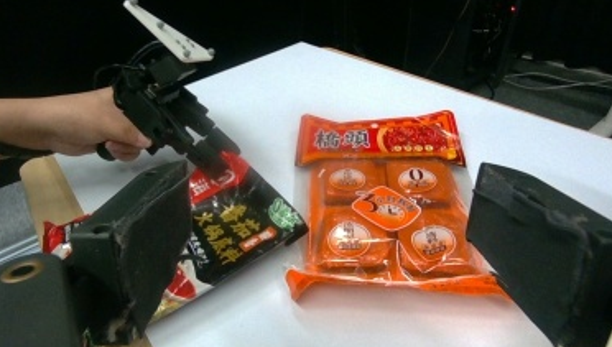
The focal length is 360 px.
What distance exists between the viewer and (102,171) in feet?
1.41

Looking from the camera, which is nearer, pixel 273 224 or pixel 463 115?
pixel 273 224

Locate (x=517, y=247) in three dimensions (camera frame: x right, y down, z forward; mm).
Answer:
(47, 16, 80)

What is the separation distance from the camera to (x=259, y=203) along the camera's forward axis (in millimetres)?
339

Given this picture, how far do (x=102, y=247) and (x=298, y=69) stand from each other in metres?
0.60

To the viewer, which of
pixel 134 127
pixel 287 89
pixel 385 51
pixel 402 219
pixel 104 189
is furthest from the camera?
pixel 385 51

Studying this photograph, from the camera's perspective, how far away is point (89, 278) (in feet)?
0.20

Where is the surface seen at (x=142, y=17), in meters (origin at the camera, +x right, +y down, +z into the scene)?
(-0.144, -0.138, 0.306)

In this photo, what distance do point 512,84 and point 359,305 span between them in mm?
1932

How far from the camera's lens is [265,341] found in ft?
0.85

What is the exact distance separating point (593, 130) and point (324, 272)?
163.5 cm

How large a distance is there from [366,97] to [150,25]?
12.64 inches

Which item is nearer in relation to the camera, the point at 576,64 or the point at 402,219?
the point at 402,219

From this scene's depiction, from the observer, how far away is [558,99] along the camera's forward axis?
66.49 inches

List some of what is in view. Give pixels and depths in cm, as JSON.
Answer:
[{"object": "orange packet", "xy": [382, 216], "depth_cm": 31.5}]

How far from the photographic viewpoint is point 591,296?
66 mm

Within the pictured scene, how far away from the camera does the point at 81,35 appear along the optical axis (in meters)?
1.03

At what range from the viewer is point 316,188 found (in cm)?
36.6
